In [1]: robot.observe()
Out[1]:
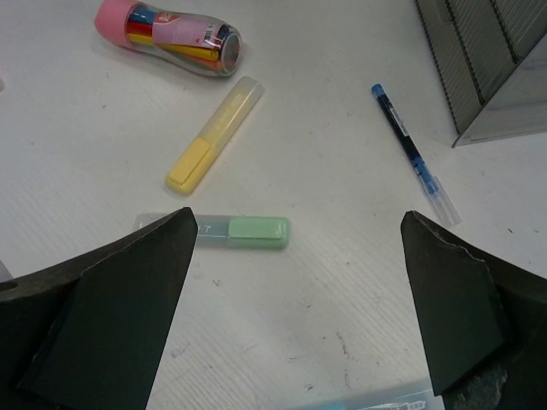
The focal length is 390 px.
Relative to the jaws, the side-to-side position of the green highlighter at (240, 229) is 2.0 inches left.
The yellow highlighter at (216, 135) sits 7.8 inches from the gripper's fingertips.
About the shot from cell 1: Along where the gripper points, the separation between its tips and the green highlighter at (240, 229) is 2.9 inches.
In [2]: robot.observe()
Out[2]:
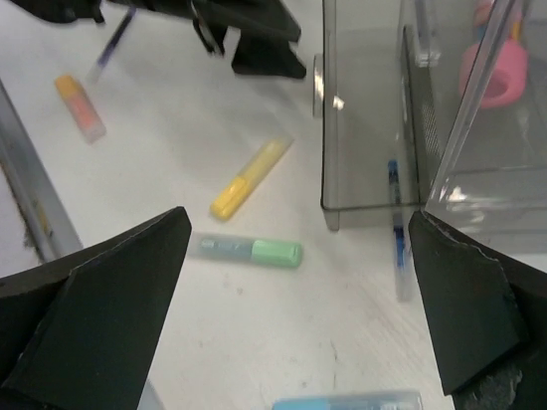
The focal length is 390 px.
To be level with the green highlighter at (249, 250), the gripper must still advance 3.9 inches.
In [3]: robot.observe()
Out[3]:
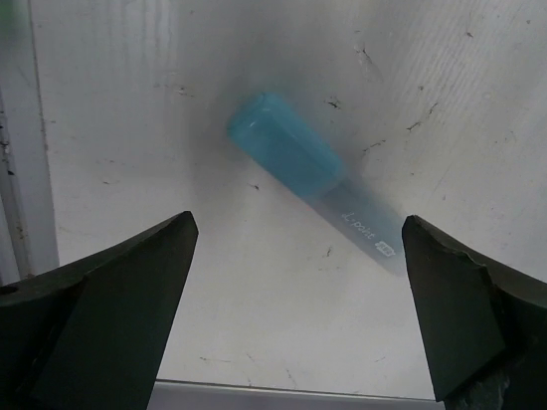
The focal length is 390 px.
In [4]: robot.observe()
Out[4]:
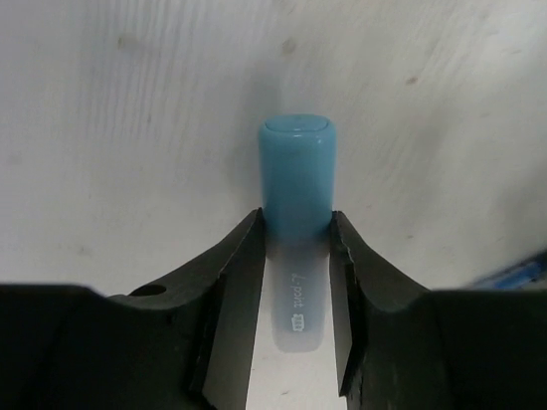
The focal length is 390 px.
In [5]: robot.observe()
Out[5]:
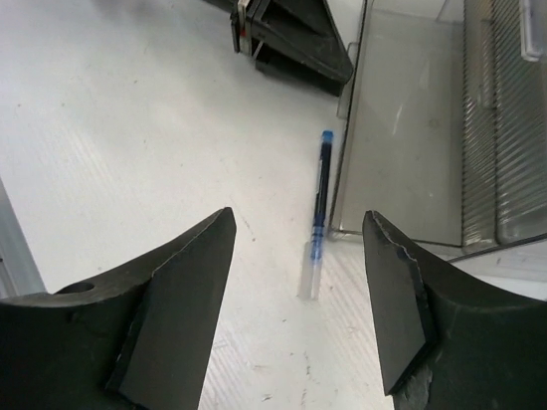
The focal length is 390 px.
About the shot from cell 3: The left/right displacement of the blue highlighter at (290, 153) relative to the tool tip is 0.1 inches left.
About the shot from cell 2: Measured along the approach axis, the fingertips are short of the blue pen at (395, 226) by 4.8 inches.
